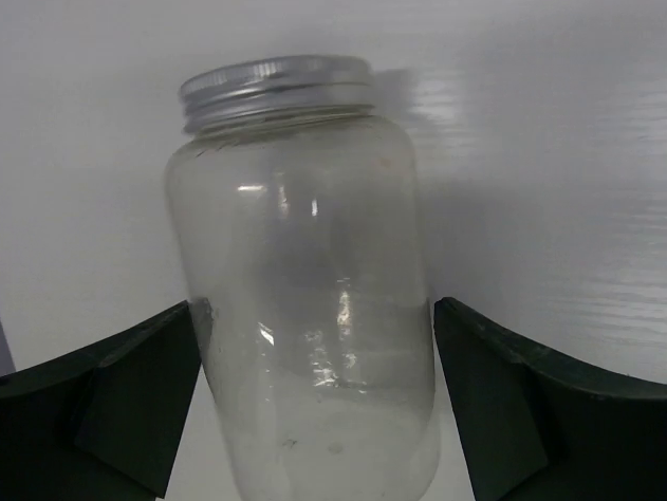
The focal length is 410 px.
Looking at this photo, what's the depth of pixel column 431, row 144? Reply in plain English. Depth: 13.9 cm.
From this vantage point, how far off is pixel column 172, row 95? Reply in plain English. Close to 17.0 cm.
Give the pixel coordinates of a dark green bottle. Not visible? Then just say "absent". absent
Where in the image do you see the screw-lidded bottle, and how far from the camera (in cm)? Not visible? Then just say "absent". column 311, row 293, 12.7 cm
